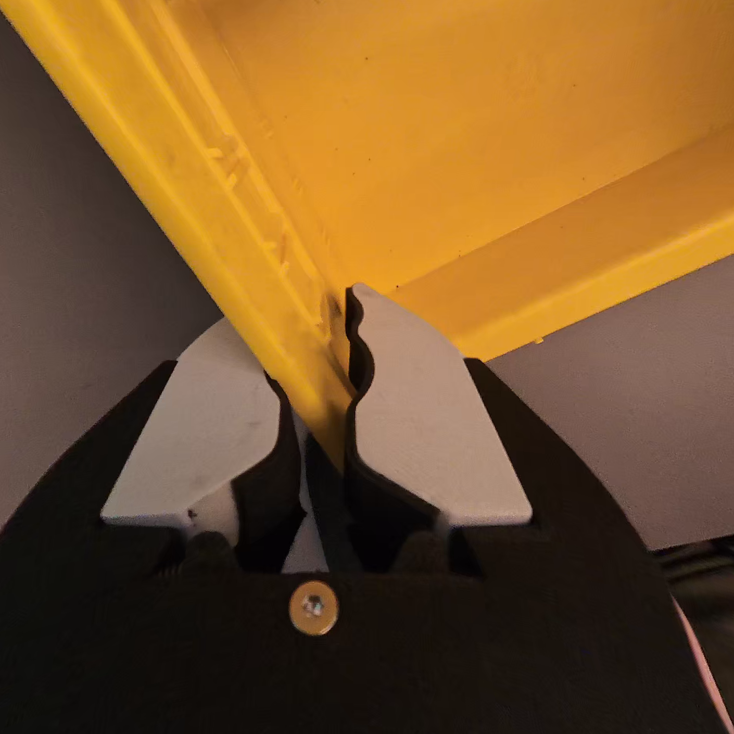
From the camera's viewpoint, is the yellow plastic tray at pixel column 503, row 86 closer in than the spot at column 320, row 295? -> no
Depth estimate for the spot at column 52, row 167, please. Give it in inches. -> approx. 5.5 in
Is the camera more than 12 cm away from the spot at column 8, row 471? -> yes
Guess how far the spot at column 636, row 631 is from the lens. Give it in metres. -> approx. 0.059 m
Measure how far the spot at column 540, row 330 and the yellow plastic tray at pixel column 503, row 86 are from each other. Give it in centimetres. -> approx. 9.2 cm
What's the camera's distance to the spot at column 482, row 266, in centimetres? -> approx. 17.7 cm
